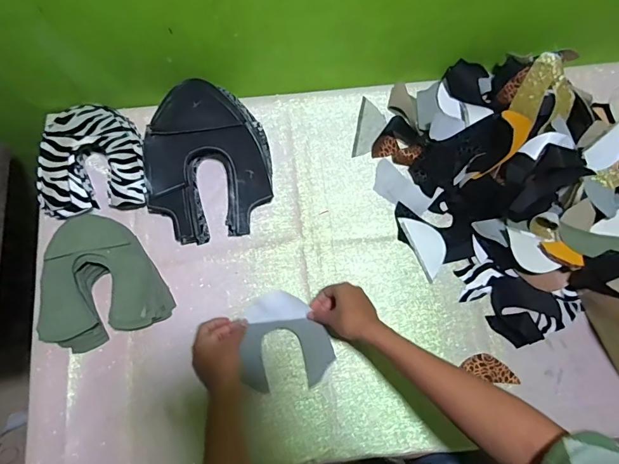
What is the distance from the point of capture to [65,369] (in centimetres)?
62.4

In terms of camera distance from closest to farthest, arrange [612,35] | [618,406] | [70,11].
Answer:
[70,11]
[618,406]
[612,35]

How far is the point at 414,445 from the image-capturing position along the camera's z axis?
0.605 m

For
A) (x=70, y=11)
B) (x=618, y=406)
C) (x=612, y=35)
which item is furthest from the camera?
(x=612, y=35)

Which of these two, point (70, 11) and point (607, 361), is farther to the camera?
point (607, 361)

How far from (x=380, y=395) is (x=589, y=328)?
0.338 meters

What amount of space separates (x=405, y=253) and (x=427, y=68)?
32.4 centimetres

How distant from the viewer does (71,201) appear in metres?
0.642

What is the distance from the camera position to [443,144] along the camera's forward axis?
0.677m

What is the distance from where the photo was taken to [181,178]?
2.163ft

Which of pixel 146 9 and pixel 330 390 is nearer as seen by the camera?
pixel 146 9

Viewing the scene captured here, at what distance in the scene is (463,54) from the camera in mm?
687

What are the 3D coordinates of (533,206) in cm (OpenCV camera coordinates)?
(30.6, -3.4, 56.9)

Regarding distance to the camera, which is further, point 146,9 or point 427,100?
point 427,100

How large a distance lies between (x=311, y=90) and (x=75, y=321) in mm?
523

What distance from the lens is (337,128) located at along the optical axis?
732 millimetres

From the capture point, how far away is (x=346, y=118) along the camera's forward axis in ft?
2.411

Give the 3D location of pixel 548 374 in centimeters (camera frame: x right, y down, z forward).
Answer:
(36.2, 21.5, 62.9)

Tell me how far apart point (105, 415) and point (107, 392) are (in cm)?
3.2

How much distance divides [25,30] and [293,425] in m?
0.657

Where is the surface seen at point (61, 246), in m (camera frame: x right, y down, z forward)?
(-0.359, 0.022, 0.604)

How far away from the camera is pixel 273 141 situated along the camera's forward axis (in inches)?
28.31

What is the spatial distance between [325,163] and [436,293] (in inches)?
11.10
